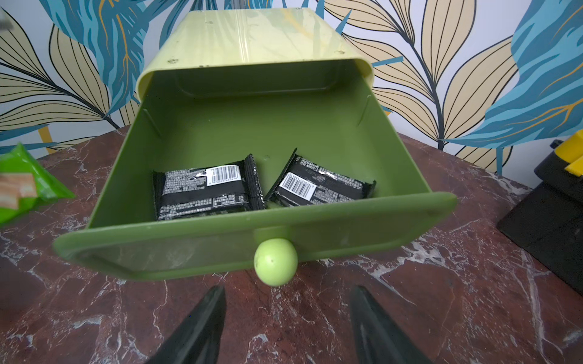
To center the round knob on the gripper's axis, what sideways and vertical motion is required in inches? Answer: 0.2 inches left, 0.4 inches up
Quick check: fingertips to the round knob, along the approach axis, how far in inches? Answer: 0.5 inches
